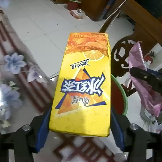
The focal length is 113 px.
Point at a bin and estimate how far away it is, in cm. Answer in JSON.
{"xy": [120, 94], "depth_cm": 43.3}
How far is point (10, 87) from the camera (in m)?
0.207
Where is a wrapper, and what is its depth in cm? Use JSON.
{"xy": [136, 57], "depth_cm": 20.0}
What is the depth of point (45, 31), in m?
1.443
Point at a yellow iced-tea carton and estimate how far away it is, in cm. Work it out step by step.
Position in the image: (83, 83)
Edges: (57, 82), (110, 85)
Size in pixels = √((110 - 57)² + (85 - 82)²) = 53 px
Physical size ≈ 5.1 cm
Depth = focal length × physical size / size in pixels = 113 × 5.1 / 53 = 10.9 cm
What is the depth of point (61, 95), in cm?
10.1
